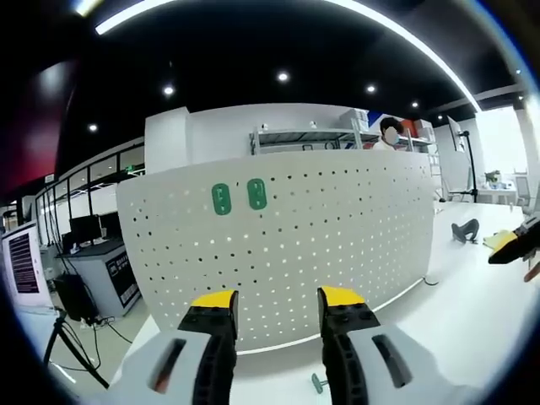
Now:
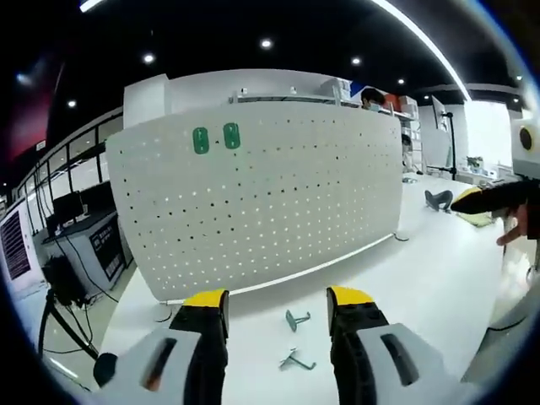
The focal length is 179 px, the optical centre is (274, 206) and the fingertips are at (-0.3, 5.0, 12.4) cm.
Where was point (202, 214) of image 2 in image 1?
[222, 264]
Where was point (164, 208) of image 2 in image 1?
[180, 255]
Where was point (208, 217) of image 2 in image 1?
[229, 267]
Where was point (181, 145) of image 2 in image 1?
[200, 203]
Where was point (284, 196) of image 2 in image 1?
[313, 246]
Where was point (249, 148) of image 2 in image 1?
[275, 204]
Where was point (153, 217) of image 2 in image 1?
[166, 263]
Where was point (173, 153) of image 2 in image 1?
[190, 210]
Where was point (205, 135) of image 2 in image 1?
[226, 193]
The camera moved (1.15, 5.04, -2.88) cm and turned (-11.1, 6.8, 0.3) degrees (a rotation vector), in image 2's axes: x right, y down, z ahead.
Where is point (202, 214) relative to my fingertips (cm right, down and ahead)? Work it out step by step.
In image 1: (222, 264)
Lens distortion: too large to triangulate
Depth by eye ≈ 29.2 cm
Right of the camera ≈ -12.4 cm
Down from the camera ≈ 1.4 cm
From the fingertips = (right, down, depth) - fingertips = (-12.4, 1.4, 29.2) - (-0.3, 5.0, 12.4) = (-12.1, -3.6, 16.8) cm
Between the fingers? no
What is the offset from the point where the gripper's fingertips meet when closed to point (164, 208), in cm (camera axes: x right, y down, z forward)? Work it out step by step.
In image 1: (180, 255)
Lens distortion: too large to triangulate
Depth by eye ≈ 26.7 cm
Right of the camera ≈ -18.9 cm
Down from the camera ≈ 0.4 cm
From the fingertips = (right, down, depth) - fingertips = (-18.9, 0.4, 26.7) - (-0.3, 5.0, 12.4) = (-18.6, -4.6, 14.3) cm
Between the fingers? no
